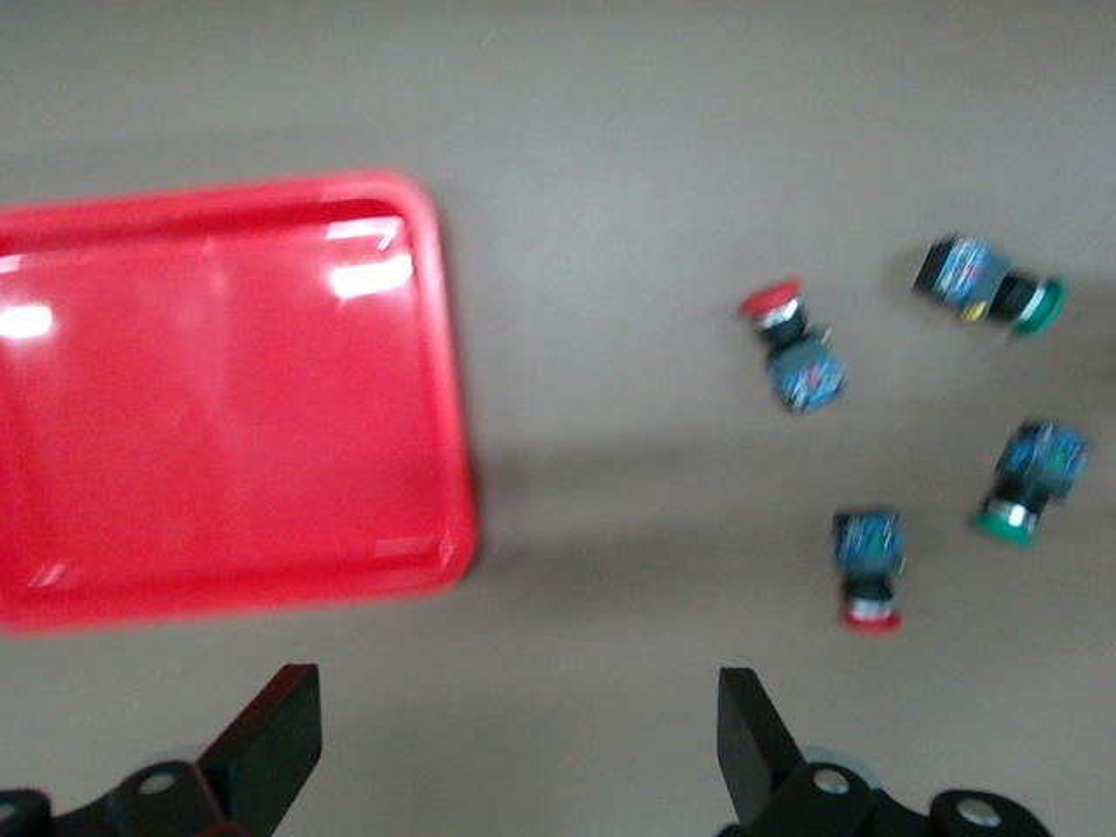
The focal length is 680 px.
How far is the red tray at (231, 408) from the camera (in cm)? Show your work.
Physical size ≈ 26.1 cm
Edges: (203, 190), (241, 607)
Size in the image = √((241 − 203)² + (607 − 190)²) = 419 px
Depth = focal length × physical size / size in the image = 680 × 26.1 / 419 = 42.4 cm
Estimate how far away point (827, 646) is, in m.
0.473
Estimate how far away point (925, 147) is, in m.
0.429
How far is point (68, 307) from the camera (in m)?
0.436
